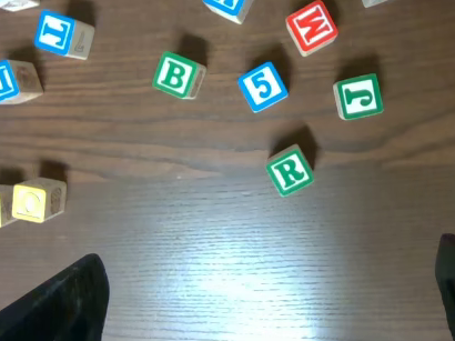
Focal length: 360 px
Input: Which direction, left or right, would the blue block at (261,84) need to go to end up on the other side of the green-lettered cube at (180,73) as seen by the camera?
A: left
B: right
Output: A
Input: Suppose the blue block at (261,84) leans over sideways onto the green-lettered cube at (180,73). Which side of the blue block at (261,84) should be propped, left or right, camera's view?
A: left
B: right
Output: A
